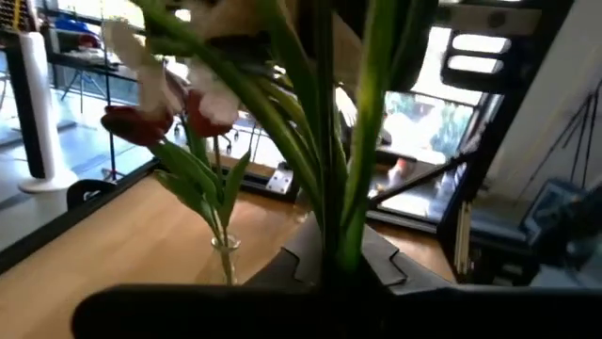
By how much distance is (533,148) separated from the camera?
10.167 feet

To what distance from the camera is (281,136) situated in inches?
3.46

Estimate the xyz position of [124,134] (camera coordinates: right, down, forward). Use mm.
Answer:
(-141, -30, 238)

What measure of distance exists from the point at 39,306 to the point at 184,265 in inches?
7.25

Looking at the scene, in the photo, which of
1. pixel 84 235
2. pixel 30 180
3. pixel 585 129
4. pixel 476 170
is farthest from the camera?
pixel 585 129

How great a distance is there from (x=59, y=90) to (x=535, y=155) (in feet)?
17.005

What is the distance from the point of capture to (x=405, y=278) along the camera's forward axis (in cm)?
6.0

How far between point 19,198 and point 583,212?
105.85 inches

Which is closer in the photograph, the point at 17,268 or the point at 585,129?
the point at 17,268

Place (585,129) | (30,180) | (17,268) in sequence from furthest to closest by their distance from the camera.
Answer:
(585,129), (30,180), (17,268)

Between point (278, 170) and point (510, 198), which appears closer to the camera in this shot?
point (278, 170)

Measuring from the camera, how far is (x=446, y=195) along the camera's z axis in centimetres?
75.1

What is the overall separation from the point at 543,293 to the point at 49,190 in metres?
2.627

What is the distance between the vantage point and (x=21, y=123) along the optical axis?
1827 mm

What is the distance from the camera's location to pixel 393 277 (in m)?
0.061

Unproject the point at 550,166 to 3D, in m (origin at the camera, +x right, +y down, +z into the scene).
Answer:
(2.532, -0.064, 3.088)

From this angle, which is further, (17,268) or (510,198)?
(510,198)

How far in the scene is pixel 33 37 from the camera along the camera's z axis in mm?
1632

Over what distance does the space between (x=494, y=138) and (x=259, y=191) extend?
535mm

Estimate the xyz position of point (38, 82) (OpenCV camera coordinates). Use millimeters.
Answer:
(-1516, -513, 1719)

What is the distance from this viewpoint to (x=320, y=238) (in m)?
0.081

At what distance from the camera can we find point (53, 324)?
0.370m

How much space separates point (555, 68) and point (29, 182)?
4391 millimetres
